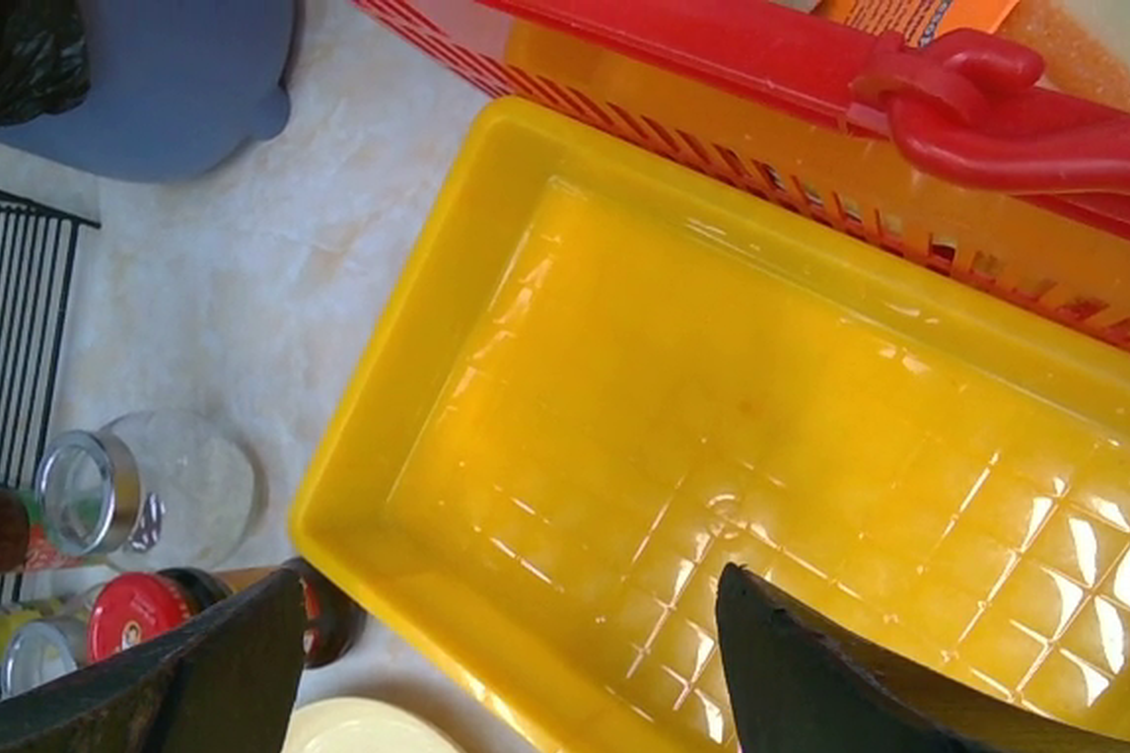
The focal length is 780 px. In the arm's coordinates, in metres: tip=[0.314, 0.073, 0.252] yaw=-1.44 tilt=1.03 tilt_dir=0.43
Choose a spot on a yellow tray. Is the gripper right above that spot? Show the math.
Yellow tray: pixel (639, 379)
Going straight down, the gripper lands at: (743, 563)
Offset right in the picture ≈ -0.049 m
Offset up in the picture ≈ 0.091 m
Picture right, in the arm's axes = (cos(yaw), sin(yaw)) = (cos(-1.44), sin(-1.44)) = (0.130, -0.991)
Picture up, in the arm's axes = (-sin(yaw), cos(yaw)) = (0.991, 0.130)
Move = offset right * picture right + offset up * picture up = -0.049 * (0.130, -0.991) + 0.091 * (0.991, 0.130) = (0.084, 0.060) m
New position = tip + move = (0.314, 0.073) + (0.084, 0.060) = (0.398, 0.133) m
Length of the move = sqrt(0.084^2 + 0.060^2) = 0.103 m
Lined up (within 0.02 m)? 0.103 >= 0.02, so no
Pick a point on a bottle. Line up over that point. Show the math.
Bottle: pixel (148, 491)
Going straight down, the gripper lands at: (743, 563)
Offset right in the picture ≈ -0.300 m
Offset up in the picture ≈ 0.036 m
Picture right, in the arm's axes = (cos(yaw), sin(yaw)) = (cos(-1.44), sin(-1.44)) = (0.130, -0.991)
Picture up, in the arm's axes = (-sin(yaw), cos(yaw)) = (0.991, 0.130)
Move = offset right * picture right + offset up * picture up = -0.300 * (0.130, -0.991) + 0.036 * (0.991, 0.130) = (-0.003, 0.302) m
New position = tip + move = (0.314, 0.073) + (-0.003, 0.302) = (0.311, 0.375) m
Length of the move = sqrt((-0.003)^2 + 0.302^2) = 0.302 m
Lined up before moving (within 0.02 m)? 0.302 >= 0.02, so no
